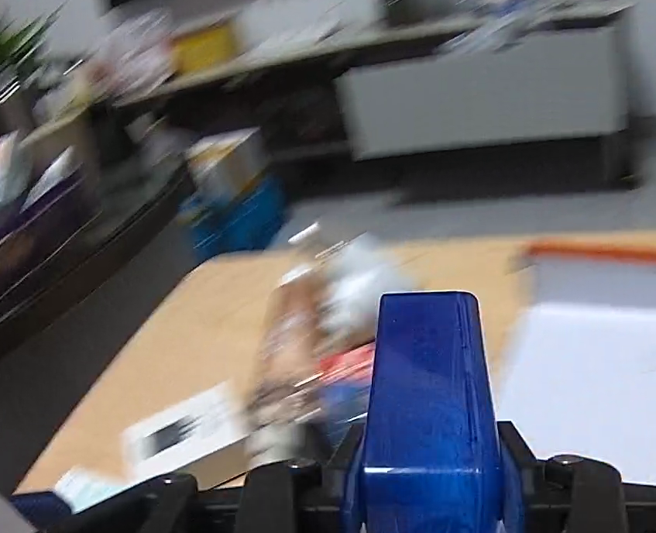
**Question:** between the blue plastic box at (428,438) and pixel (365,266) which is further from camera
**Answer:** pixel (365,266)

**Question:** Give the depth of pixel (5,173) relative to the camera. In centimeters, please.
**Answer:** 65.6

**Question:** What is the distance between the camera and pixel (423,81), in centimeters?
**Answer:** 122.7

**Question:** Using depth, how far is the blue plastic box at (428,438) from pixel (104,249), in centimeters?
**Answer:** 51.0

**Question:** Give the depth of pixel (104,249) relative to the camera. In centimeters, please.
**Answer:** 55.8

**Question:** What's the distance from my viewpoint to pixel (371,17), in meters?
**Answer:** 1.609

